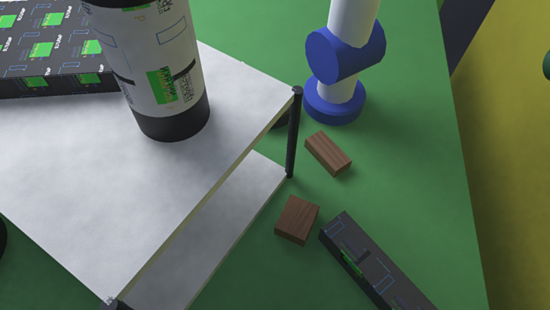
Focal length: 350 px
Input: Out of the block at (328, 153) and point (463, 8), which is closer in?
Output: block at (328, 153)
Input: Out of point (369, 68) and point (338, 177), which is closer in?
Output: point (338, 177)
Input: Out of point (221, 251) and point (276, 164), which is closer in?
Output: point (221, 251)
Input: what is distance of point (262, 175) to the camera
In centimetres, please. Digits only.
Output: 54.1
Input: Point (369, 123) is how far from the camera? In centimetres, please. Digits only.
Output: 61.8
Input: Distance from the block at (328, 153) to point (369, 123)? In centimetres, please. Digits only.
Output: 11.4
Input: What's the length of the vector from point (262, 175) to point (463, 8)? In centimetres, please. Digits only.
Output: 238.3
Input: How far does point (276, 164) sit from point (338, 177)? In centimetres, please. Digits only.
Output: 10.0
